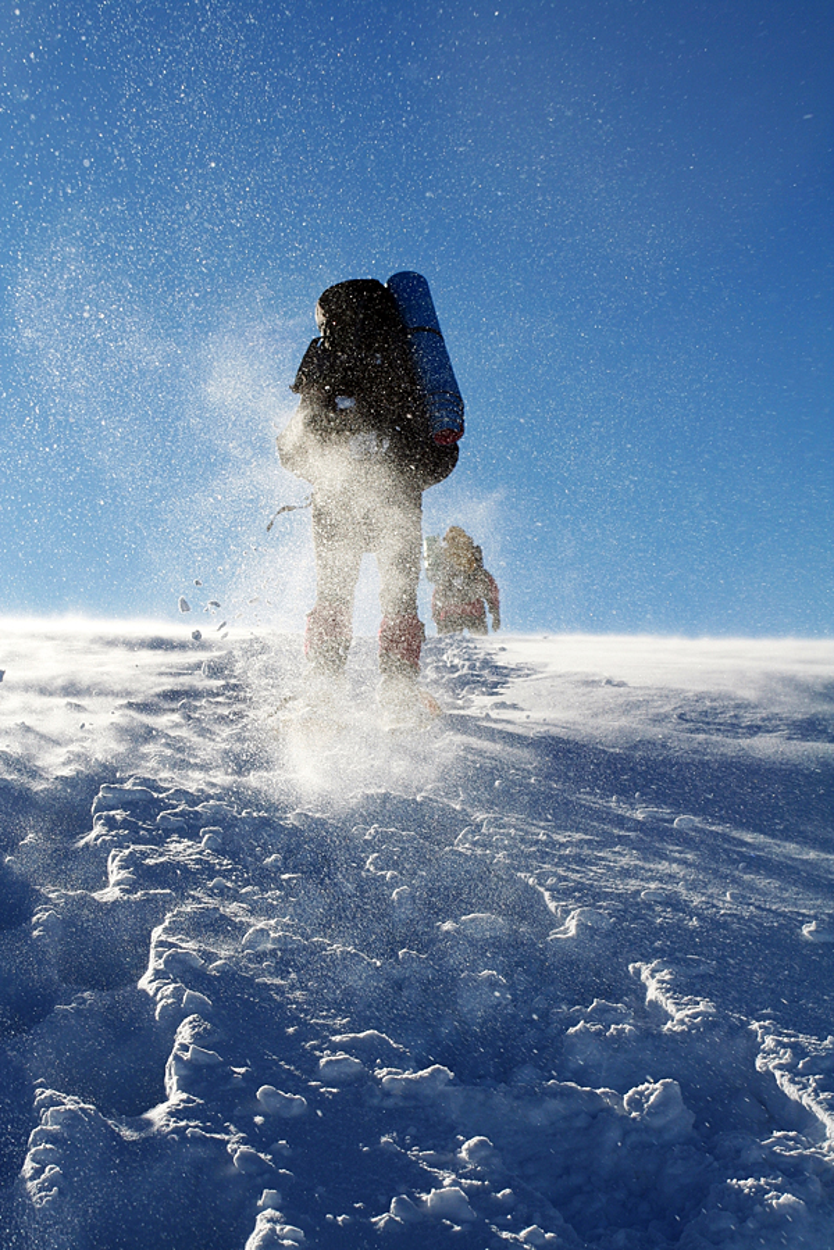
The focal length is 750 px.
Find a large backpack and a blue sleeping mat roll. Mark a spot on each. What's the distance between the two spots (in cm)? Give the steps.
Large backpack: at (359, 353), depth: about 294.4 cm
Blue sleeping mat roll: at (430, 356), depth: about 285.6 cm
Gap across the image: about 28.0 cm
Depth gap = 294.4 - 285.6 = 8.8 cm
Distance = sqrt(gap across the image^2 + depth gap^2) = sqrt(28.0^2 + 8.8^2) = 29.4 cm
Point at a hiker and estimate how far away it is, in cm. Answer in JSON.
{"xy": [366, 474], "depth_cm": 289.5}
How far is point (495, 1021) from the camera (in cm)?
138.1
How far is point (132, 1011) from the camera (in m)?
1.35
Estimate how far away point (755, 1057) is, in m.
1.30
